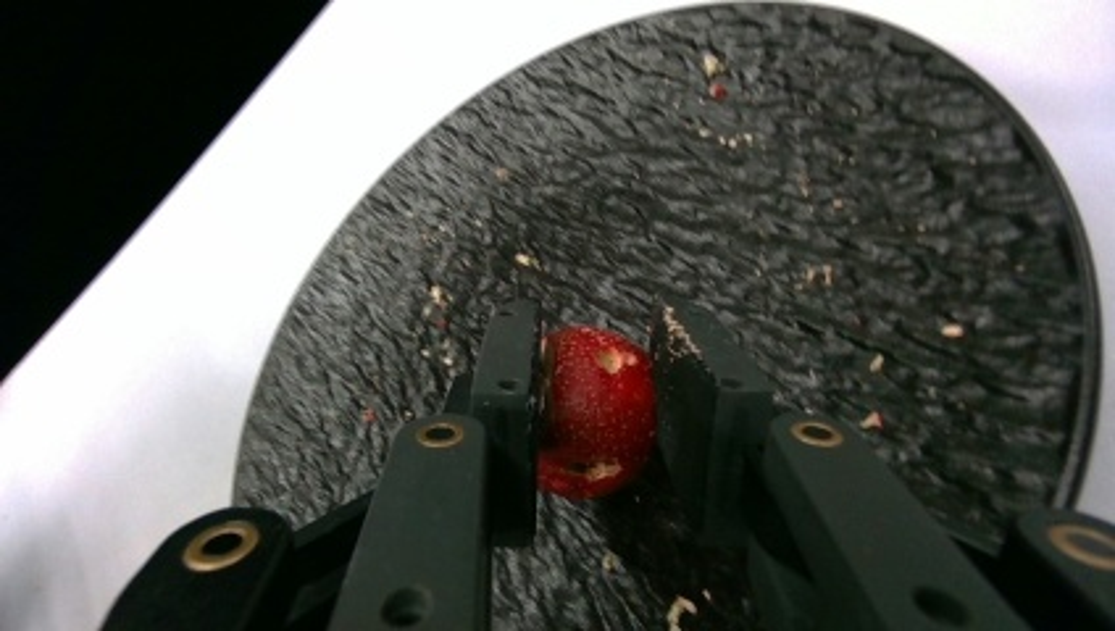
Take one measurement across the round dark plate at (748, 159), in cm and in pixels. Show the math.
True span ≈ 20.7 cm
Edges: (320, 259), (1092, 280)
Span in pixels = √((1092 - 320)² + (280 - 259)²) = 772 px
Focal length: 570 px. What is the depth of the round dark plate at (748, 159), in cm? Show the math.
Depth = focal length × true span / span in pixels = 570 × 20.7 / 772 = 15.3 cm
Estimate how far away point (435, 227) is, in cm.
19.7
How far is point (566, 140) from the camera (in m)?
0.182
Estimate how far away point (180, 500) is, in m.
0.229
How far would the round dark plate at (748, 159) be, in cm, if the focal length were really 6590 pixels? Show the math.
Depth = focal length × true span / span in pixels = 6590 × 20.7 / 772 = 176.7 cm
